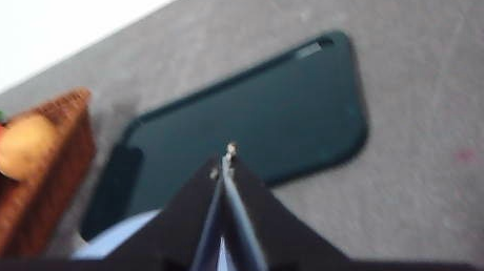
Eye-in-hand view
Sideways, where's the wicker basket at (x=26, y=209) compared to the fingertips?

Left 17cm

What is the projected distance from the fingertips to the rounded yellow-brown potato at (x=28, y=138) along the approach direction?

34cm

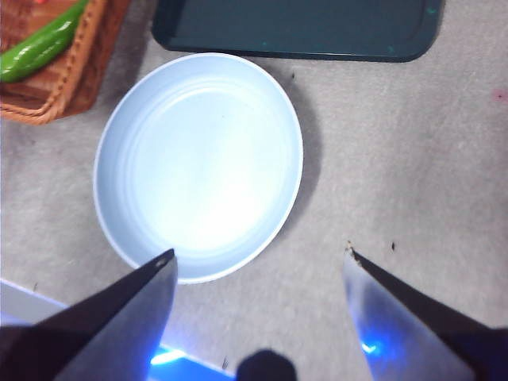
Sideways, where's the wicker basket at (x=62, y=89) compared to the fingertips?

Left 18cm

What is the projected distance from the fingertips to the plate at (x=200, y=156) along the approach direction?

21cm

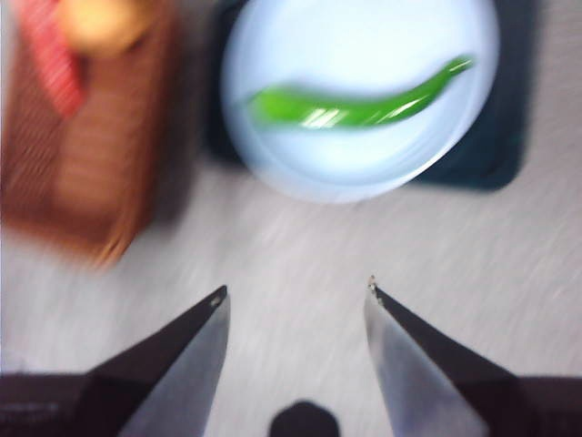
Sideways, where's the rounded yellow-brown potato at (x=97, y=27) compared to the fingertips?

Left 18cm

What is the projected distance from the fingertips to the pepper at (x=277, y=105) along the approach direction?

21cm

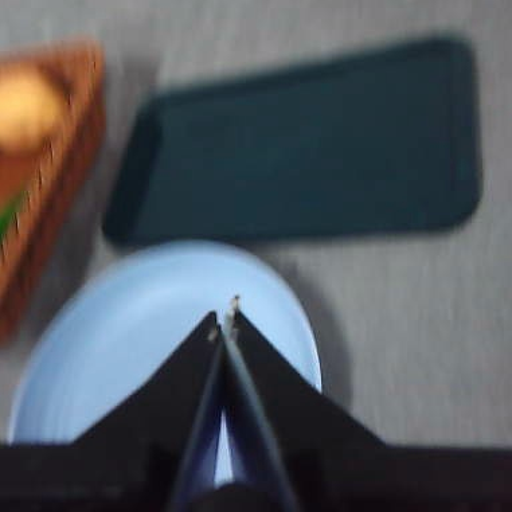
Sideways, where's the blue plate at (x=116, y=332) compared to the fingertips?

Left 7cm

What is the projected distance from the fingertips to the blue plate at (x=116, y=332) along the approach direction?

24cm

